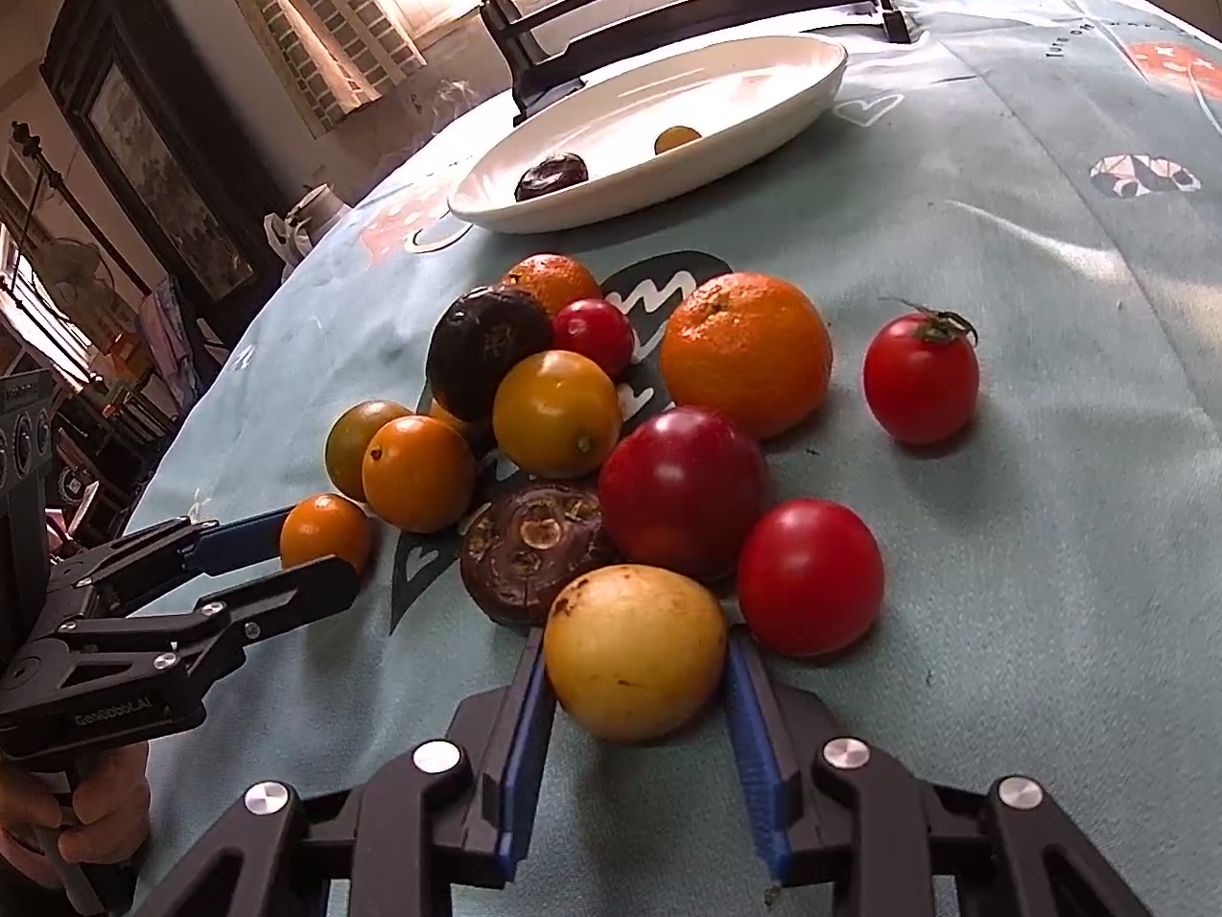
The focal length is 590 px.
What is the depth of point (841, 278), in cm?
18.0
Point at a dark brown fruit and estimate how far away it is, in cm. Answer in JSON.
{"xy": [494, 326], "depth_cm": 16.3}
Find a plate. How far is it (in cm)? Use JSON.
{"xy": [749, 92], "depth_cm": 31.5}
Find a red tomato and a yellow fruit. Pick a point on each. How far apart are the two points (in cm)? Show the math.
Red tomato: pixel (808, 573), depth ≈ 10.4 cm
Yellow fruit: pixel (632, 638), depth ≈ 10.3 cm
Gap across the image ≈ 3.4 cm
Depth gap = 10.4 − 10.3 = 0.1 cm
Total distance = √(gap across the image² + depth gap²) = √(3.4² + 0.1²) = 3.4 cm
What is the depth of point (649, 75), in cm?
37.0
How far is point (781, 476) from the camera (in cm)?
14.9
